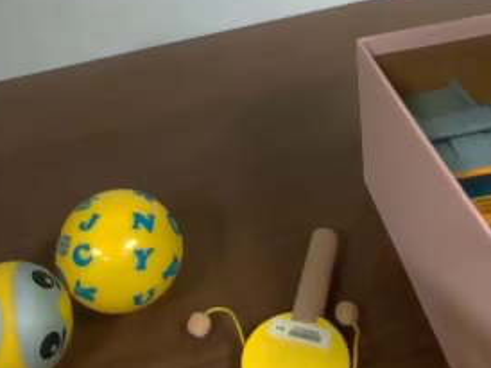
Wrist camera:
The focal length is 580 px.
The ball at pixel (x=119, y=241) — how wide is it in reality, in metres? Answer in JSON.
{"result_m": 0.061}
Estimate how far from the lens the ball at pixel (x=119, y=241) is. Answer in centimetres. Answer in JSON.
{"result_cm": 28.1}
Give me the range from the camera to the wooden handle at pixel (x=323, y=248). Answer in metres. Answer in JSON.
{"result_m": 0.313}
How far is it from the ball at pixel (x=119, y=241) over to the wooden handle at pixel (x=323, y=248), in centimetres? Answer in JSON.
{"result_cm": 10.9}
